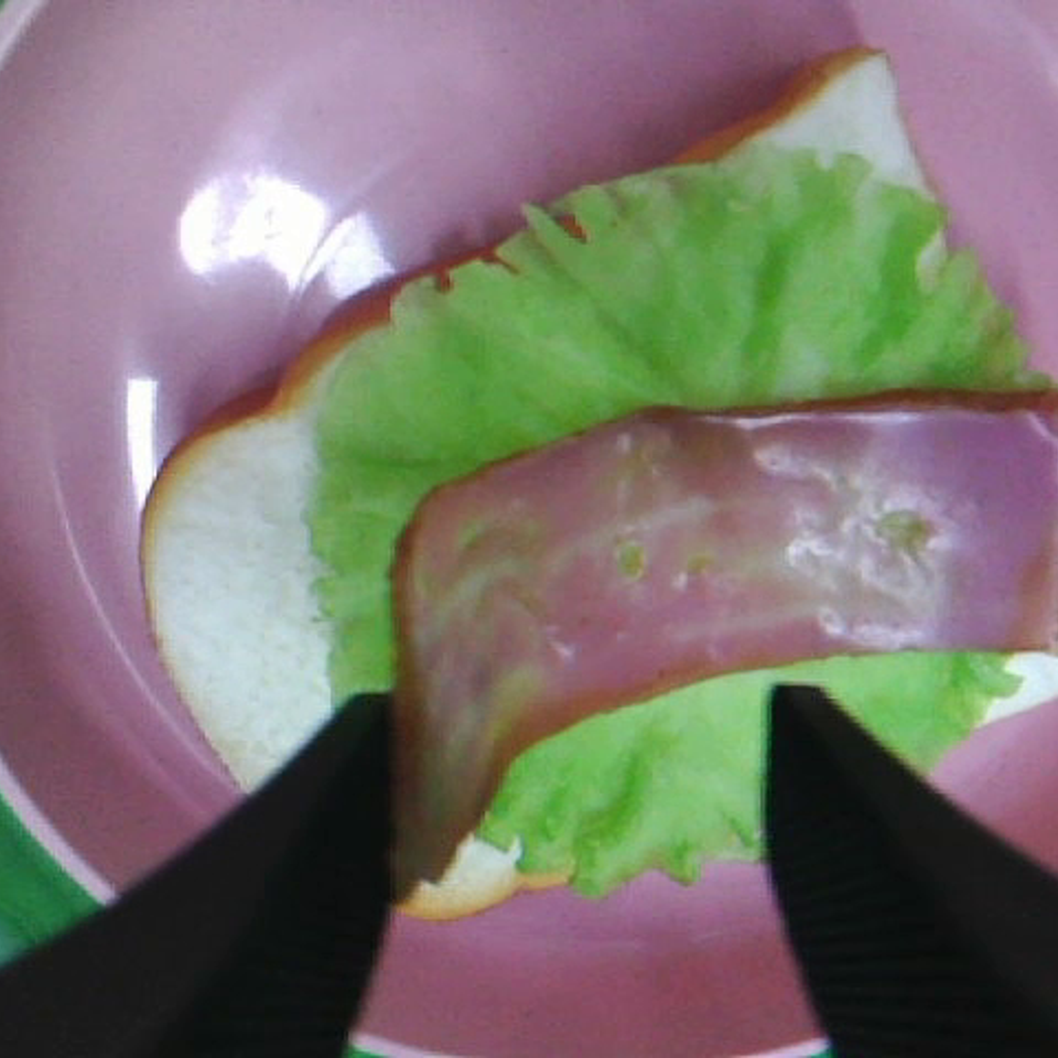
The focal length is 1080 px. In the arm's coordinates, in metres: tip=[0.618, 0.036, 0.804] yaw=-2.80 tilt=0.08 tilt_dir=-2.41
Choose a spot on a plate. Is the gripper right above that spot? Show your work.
Plate: at (157, 186)
Spot straight below the gripper: (564, 685)
Gap right in the image ~ -0.056 m
Gap up in the image ~ 0.057 m
Image right, in the arm's axes = (cos(yaw), sin(yaw)) = (cos(-2.80), sin(-2.80)) = (-0.942, -0.335)
Image up, in the arm's axes = (-sin(yaw), cos(yaw)) = (0.335, -0.942)
Move = gap right * image right + gap up * image up = -0.056 * (-0.942, -0.335) + 0.057 * (0.335, -0.942) = (0.072, -0.035) m
New position = tip + move = (0.618, 0.036) + (0.072, -0.035) = (0.690, 0.001) m
Distance to move = sqrt(0.072**2 + (-0.035)**2) = 0.080 m
Lined up (within 0.02 m)? 0.080 >= 0.02, so no
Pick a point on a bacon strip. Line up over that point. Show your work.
Bacon strip: at (642, 556)
Spot straight below the gripper: (564, 685)
Gap right in the image ~ 0.010 m
Gap up in the image ~ 0.013 m
Image right, in the arm's axes = (cos(yaw), sin(yaw)) = (cos(-2.80), sin(-2.80)) = (-0.942, -0.335)
Image up, in the arm's axes = (-sin(yaw), cos(yaw)) = (0.335, -0.942)
Move = gap right * image right + gap up * image up = 0.010 * (-0.942, -0.335) + 0.013 * (0.335, -0.942) = (-0.005, -0.016) m
New position = tip + move = (0.618, 0.036) + (-0.005, -0.016) = (0.613, 0.020) m
Distance to move = sqrt((-0.005)**2 + (-0.016)**2) = 0.017 m
Lined up already (within 0.02 m)? 0.017 < 0.02, so yes
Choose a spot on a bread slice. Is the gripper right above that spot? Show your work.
Bread slice: at (232, 571)
Spot straight below the gripper: (564, 685)
Gap right in the image ~ -0.046 m
Gap up in the image ~ 0.004 m
Image right, in the arm's axes = (cos(yaw), sin(yaw)) = (cos(-2.80), sin(-2.80)) = (-0.942, -0.335)
Image up, in the arm's axes = (-sin(yaw), cos(yaw)) = (0.335, -0.942)
Move = gap right * image right + gap up * image up = -0.046 * (-0.942, -0.335) + 0.004 * (0.335, -0.942) = (0.045, 0.012) m
New position = tip + move = (0.618, 0.036) + (0.045, 0.012) = (0.663, 0.048) m
Distance to move = sqrt(0.045**2 + 0.012**2) = 0.047 m
Lined up (within 0.02 m)? 0.047 >= 0.02, so no
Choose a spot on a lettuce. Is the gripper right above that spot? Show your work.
Lettuce: at (754, 276)
Spot straight below the gripper: (564, 685)
Gap right in the image ~ 0.028 m
Gap up in the image ~ 0.048 m
Image right, in the arm's axes = (cos(yaw), sin(yaw)) = (cos(-2.80), sin(-2.80)) = (-0.942, -0.335)
Image up, in the arm's axes = (-sin(yaw), cos(yaw)) = (0.335, -0.942)
Move = gap right * image right + gap up * image up = 0.028 * (-0.942, -0.335) + 0.048 * (0.335, -0.942) = (-0.010, -0.055) m
New position = tip + move = (0.618, 0.036) + (-0.010, -0.055) = (0.608, -0.019) m
Distance to move = sqrt((-0.010)**2 + (-0.055)**2) = 0.056 m
Lined up (within 0.02 m)? 0.056 >= 0.02, so no
